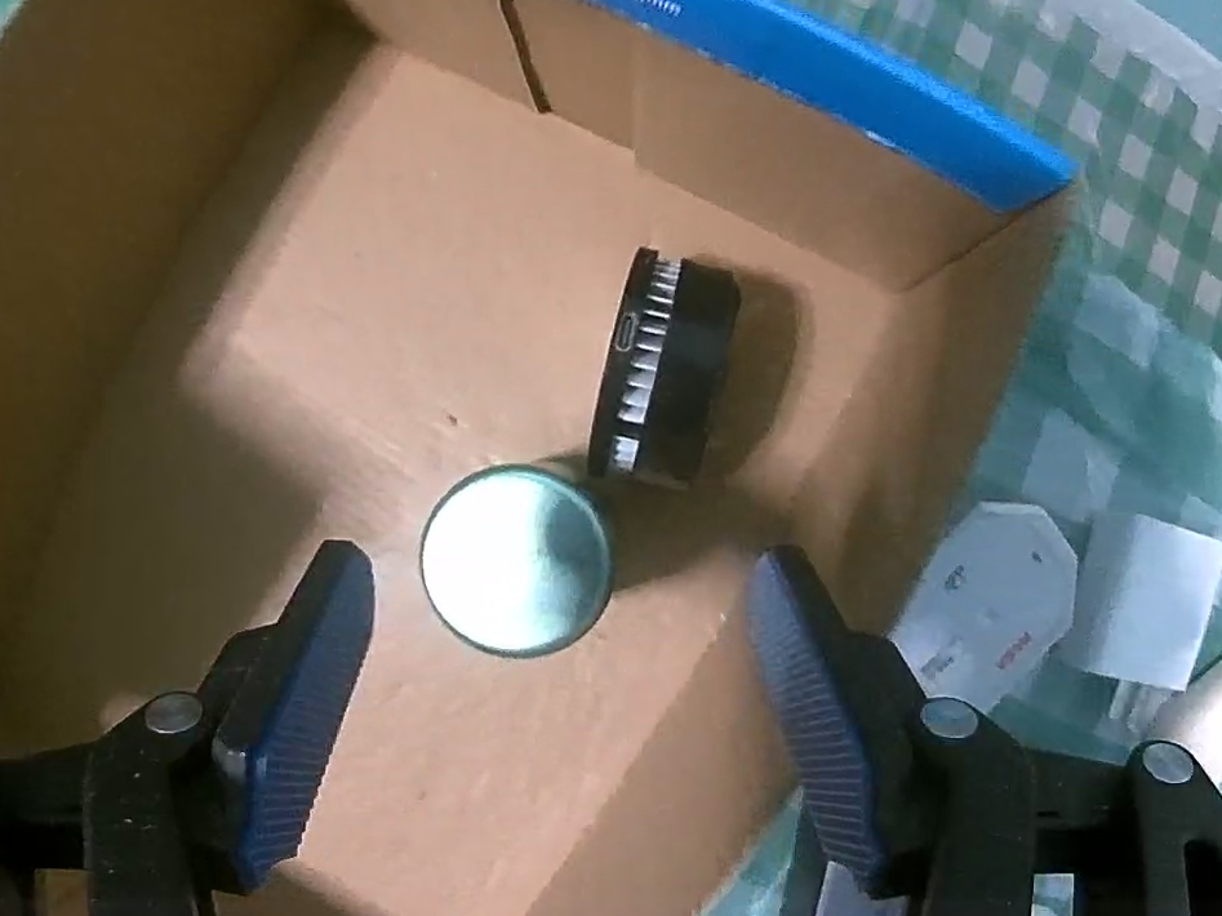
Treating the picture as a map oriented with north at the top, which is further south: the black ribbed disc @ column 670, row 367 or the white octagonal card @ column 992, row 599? The white octagonal card
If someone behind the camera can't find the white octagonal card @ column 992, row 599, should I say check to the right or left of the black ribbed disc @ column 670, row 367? Right
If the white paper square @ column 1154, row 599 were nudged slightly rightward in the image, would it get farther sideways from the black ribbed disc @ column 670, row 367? Yes
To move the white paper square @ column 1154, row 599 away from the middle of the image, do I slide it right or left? Right
